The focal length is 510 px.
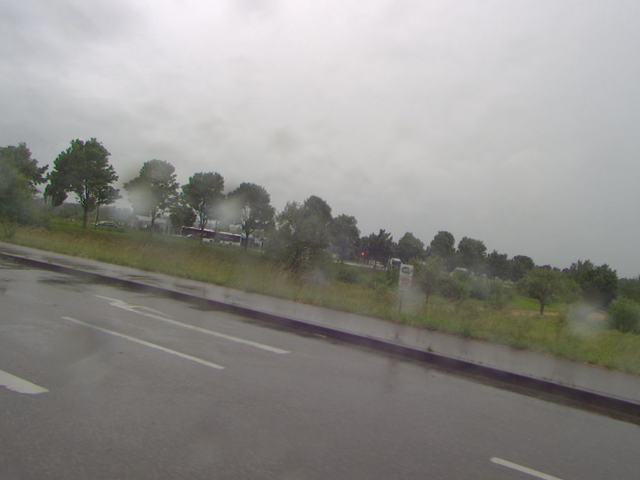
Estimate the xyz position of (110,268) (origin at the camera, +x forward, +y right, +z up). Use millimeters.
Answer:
(13986, -5583, -733)

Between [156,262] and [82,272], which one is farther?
[156,262]

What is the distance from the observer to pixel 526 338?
1014 cm

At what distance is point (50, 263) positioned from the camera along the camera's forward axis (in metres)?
13.2

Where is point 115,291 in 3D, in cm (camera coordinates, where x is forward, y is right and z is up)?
(1086, -425, -103)

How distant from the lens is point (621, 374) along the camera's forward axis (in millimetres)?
7922

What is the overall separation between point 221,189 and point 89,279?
62.3 metres

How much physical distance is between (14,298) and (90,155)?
181ft

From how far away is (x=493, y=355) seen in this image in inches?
330

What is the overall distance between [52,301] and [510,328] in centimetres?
878

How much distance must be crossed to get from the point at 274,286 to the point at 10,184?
124 ft

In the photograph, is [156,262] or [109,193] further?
[109,193]

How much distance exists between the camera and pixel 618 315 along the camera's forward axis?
60253 mm

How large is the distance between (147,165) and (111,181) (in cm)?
641

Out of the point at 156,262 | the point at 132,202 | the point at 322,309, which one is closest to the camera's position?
the point at 322,309

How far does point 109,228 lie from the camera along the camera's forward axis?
69330 millimetres

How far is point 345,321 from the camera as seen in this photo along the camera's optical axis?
9.92m

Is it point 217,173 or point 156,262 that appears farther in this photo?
point 217,173

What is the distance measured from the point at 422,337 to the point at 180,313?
4.37m

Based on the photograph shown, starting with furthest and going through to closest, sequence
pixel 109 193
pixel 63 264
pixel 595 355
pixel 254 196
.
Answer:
pixel 254 196 → pixel 109 193 → pixel 63 264 → pixel 595 355

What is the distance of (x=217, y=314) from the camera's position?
9595 mm

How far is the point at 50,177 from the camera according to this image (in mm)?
58258

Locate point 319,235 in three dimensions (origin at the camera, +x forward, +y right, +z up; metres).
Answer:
(45.11, 0.00, 0.38)
